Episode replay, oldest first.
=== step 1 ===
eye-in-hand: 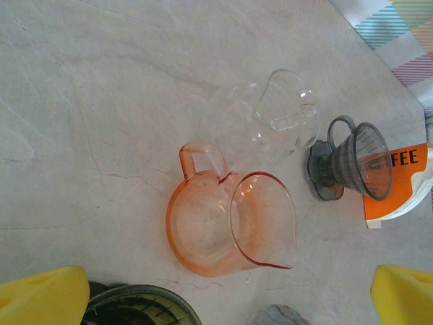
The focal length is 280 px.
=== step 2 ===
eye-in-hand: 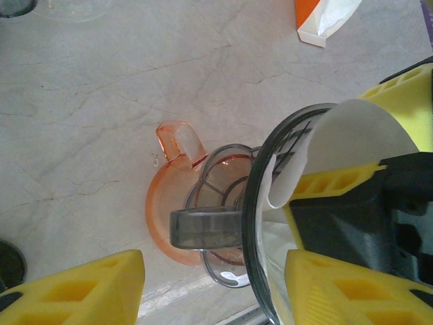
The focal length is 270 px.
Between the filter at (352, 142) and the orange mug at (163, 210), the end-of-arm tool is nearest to the filter.
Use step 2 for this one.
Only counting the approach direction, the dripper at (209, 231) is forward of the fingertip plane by 2.1 centimeters.
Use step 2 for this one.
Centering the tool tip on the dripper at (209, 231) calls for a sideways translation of 0.2 centimeters to the left.
